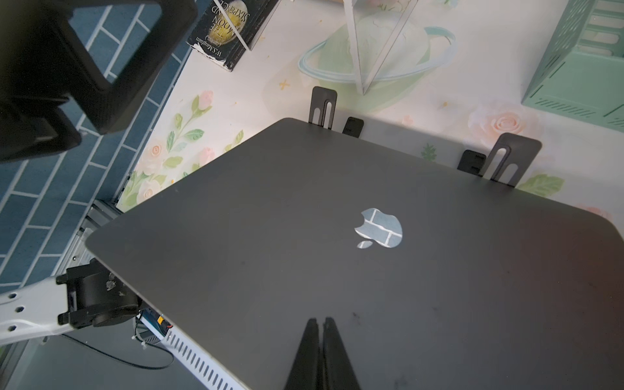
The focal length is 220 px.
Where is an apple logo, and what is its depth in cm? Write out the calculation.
Location: (382, 229)
Opposite edges: (355, 228), (401, 227)
Size in pixels = √((401 - 355)² + (228 - 227)²) = 46 px
Physical size ≈ 3.3 cm
Depth = focal length × physical size / size in pixels = 220 × 3.3 / 46 = 15.8 cm
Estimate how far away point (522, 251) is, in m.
0.146
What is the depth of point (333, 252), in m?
0.135
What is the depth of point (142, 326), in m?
0.430
